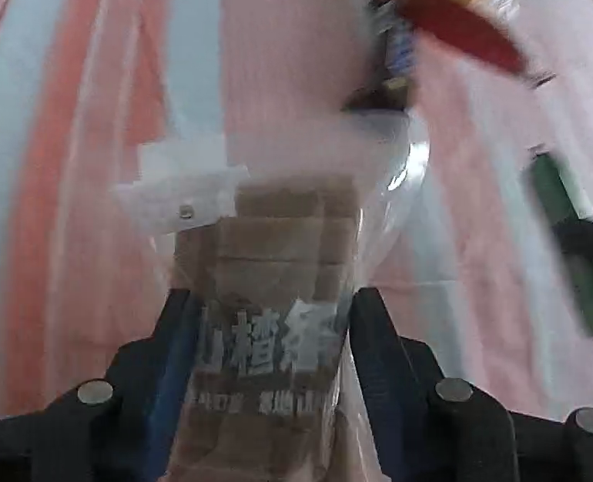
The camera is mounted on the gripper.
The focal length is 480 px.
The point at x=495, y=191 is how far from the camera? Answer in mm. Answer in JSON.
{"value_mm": 268}
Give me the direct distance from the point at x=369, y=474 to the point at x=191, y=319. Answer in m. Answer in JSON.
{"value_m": 0.109}
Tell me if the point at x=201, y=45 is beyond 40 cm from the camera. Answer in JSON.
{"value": false}
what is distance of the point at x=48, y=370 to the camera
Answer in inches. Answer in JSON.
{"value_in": 5.4}
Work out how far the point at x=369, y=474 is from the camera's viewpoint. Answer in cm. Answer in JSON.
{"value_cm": 16.8}
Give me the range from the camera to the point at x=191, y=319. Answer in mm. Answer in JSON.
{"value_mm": 107}
